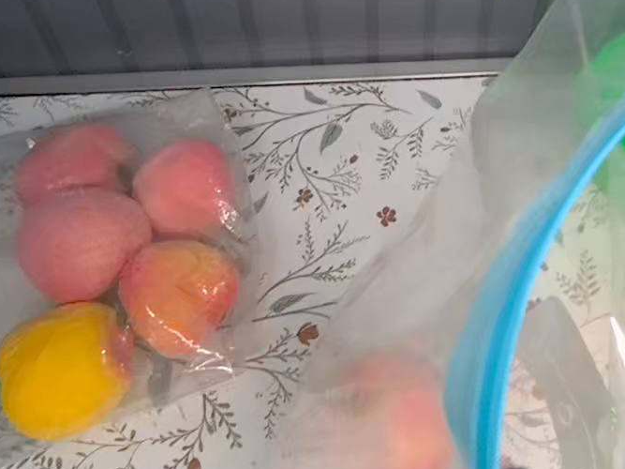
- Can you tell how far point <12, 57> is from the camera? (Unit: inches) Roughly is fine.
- ~25 inches
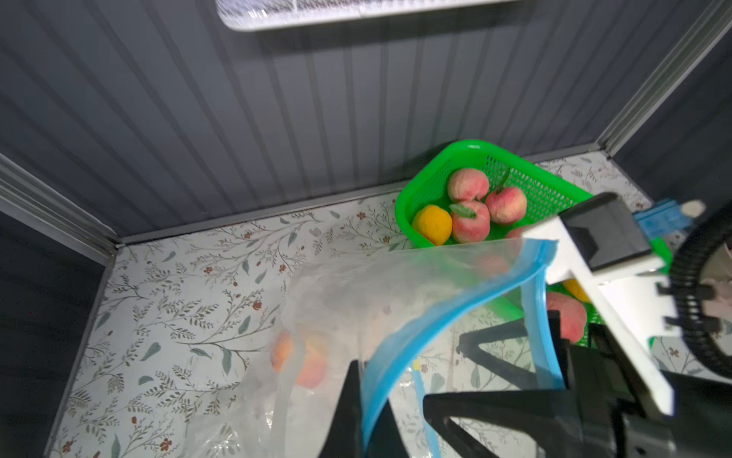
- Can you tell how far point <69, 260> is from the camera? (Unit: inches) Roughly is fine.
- ~19 inches
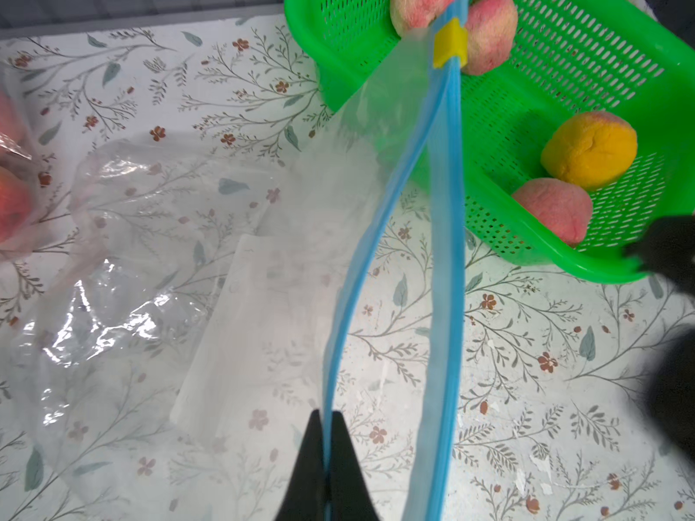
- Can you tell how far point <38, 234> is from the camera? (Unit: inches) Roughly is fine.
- ~10 inches
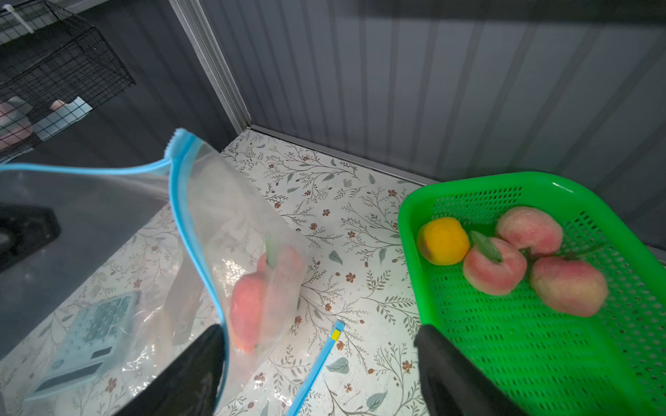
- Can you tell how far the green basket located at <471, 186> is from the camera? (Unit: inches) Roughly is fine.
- ~15 inches
